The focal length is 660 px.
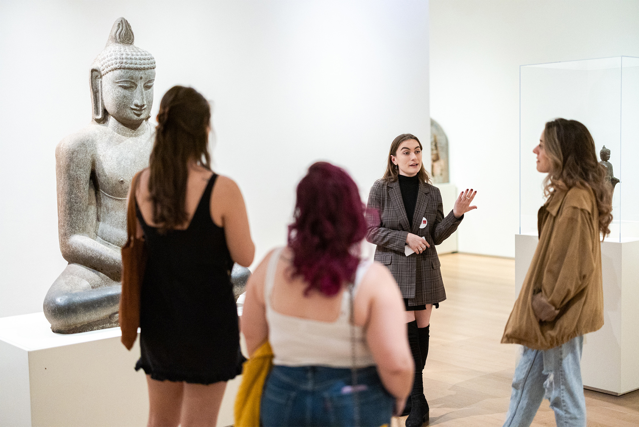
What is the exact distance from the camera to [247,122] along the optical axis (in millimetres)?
5062

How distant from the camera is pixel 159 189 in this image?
6.07 feet

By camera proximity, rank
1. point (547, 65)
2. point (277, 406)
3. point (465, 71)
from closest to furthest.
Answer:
point (277, 406), point (547, 65), point (465, 71)

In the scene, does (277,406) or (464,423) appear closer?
(277,406)

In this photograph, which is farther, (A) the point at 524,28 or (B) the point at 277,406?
(A) the point at 524,28

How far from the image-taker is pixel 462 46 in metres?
9.48

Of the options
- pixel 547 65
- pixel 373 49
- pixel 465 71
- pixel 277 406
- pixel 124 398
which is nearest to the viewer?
pixel 277 406

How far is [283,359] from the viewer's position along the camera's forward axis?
5.20 ft

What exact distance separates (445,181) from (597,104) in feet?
20.2

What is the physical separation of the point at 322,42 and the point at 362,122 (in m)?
0.77

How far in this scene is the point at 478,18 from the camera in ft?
30.1

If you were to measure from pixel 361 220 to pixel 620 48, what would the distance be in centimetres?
753

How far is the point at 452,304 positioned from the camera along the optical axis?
6395 millimetres

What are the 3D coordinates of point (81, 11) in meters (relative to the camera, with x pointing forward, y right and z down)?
(4.26, -1.55, -1.31)

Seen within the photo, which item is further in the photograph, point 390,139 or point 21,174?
point 390,139

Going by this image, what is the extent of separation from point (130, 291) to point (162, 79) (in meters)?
2.96

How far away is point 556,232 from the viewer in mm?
2389

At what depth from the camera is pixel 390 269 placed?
328cm

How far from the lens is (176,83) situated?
15.8 feet

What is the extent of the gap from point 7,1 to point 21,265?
1.63 meters

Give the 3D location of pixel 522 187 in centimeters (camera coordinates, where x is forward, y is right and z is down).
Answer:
(402, 124, -16)

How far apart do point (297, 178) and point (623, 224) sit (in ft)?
8.23

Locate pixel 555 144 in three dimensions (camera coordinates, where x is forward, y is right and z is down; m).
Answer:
(2.48, 0.89, -0.26)
